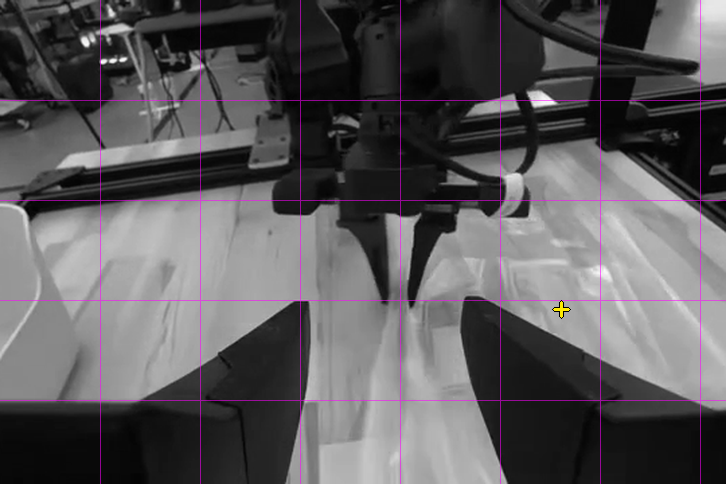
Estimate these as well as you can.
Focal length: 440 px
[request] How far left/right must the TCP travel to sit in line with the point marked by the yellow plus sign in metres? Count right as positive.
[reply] 0.150
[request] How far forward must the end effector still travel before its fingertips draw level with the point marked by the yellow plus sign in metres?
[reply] 0.197
